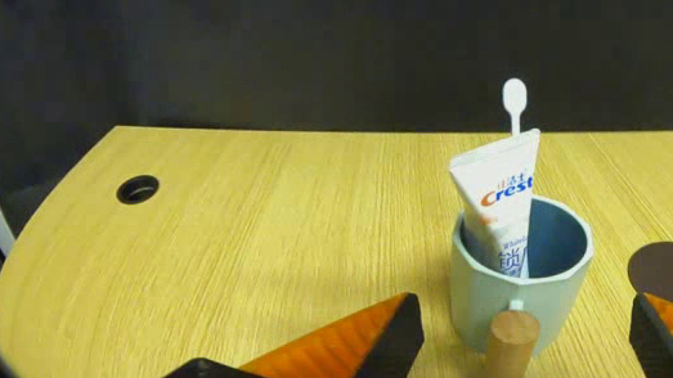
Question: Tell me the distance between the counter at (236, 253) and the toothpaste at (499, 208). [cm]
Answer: ~27.4 cm

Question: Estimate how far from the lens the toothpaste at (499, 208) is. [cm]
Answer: 17.0 cm, roughly.

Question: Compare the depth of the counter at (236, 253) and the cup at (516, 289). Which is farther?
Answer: My answer is the counter.

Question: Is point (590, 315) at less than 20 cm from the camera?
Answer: No.

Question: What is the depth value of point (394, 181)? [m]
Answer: The camera is 0.441 m from point (394, 181).

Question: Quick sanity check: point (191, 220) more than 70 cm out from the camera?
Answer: No.

